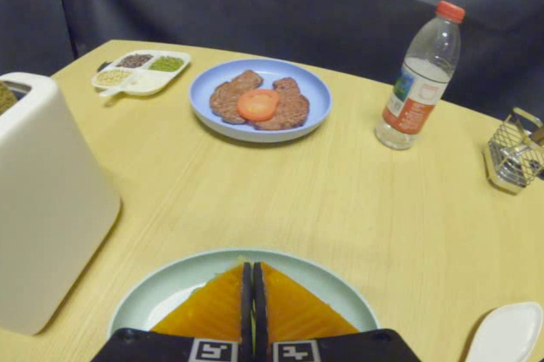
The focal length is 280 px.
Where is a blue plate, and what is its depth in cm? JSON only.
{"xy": [272, 69], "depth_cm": 46.2}
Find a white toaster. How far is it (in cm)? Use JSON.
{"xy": [34, 196], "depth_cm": 13.0}
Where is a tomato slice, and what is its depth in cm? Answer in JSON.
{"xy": [256, 103], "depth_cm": 37.5}
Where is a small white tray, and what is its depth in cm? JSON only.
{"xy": [153, 79], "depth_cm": 42.7}
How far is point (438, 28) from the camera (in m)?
0.23
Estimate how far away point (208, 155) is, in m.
0.33
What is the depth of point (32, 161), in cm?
12.6
